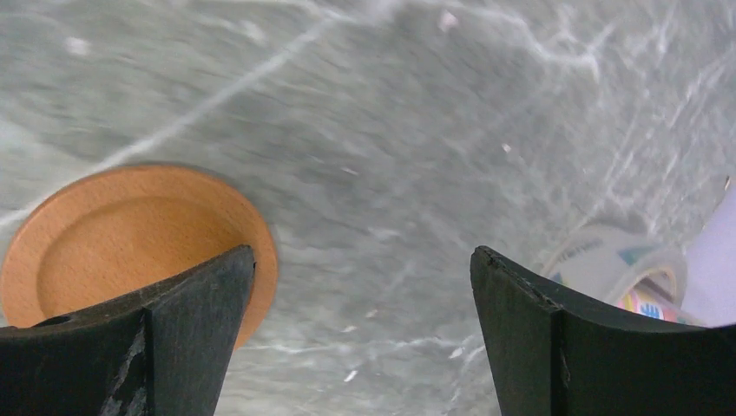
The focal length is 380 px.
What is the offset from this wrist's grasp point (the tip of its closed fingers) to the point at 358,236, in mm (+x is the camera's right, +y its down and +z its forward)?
(-2, -4, 33)

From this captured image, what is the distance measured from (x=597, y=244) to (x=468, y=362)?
4.66 inches

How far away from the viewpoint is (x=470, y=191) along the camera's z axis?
8.16 inches

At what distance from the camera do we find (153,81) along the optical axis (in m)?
0.127

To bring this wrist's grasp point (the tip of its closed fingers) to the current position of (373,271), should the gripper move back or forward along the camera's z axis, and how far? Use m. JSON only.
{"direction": "forward", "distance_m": 0.044}

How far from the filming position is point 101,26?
0.117m

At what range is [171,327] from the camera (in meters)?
0.092

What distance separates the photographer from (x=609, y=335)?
0.198ft

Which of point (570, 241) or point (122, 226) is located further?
point (570, 241)

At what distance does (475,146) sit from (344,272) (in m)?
0.094

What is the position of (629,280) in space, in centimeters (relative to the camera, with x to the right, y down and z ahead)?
(15.5, 4.5, 22.7)

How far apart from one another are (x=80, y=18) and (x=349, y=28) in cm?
8.9

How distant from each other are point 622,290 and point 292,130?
21.6 centimetres

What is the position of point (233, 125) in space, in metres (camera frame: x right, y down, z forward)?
(-0.054, -0.031, 0.143)

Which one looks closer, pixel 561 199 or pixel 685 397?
pixel 685 397

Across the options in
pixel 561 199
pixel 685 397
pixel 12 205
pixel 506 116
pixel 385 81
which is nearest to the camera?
pixel 685 397

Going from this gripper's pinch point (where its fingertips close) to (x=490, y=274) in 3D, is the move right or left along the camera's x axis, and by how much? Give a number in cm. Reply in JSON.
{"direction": "right", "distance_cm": 4.3}

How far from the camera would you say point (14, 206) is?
0.120 meters

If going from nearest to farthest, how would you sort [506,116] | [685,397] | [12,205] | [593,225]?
[685,397], [12,205], [506,116], [593,225]

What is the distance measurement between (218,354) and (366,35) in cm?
13.2

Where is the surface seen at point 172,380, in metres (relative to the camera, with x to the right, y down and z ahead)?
(-0.050, 0.043, 0.092)

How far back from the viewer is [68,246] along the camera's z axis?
0.127 meters

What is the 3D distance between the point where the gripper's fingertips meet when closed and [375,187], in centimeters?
4.1

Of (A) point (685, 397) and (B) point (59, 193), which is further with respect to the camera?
(B) point (59, 193)

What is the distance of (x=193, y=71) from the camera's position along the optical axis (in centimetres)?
13.2

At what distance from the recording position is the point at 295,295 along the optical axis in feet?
0.580

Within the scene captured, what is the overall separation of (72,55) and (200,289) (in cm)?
8.4
